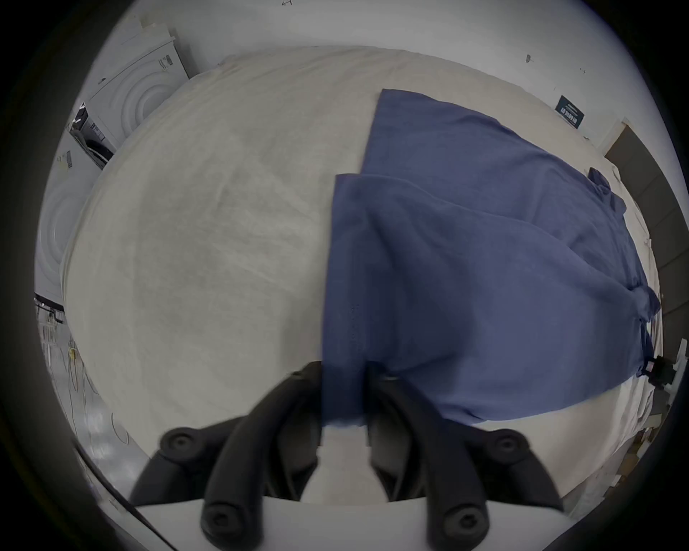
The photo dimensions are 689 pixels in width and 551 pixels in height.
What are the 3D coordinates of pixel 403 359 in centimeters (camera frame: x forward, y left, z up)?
(12.2, -3.8, -5.5)

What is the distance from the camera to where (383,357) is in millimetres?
119

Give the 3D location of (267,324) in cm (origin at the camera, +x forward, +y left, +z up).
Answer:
(11.1, 4.5, -2.8)

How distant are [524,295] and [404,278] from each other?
0.340 ft

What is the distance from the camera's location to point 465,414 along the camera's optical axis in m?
0.110

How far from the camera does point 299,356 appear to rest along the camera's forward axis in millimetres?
105

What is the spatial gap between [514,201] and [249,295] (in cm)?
22.6

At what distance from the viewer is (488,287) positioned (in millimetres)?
121

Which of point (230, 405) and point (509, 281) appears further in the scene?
point (509, 281)

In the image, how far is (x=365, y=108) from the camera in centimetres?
17.5

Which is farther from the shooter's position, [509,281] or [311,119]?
[311,119]

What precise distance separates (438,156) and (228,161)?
0.196 metres

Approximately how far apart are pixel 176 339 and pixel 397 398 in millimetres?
147

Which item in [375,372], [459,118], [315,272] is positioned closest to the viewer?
[375,372]

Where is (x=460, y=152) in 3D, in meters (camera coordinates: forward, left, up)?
(0.150, -0.109, 0.118)

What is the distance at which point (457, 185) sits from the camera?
13.9 centimetres

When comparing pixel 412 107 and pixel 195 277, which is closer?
pixel 195 277

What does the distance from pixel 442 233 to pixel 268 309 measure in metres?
0.123

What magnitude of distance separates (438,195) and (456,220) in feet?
0.080

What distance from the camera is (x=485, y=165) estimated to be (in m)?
0.144

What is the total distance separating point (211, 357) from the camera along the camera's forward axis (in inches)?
4.13

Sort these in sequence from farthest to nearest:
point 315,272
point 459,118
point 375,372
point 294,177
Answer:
1. point 459,118
2. point 294,177
3. point 315,272
4. point 375,372

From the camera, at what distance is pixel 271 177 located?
5.69 inches
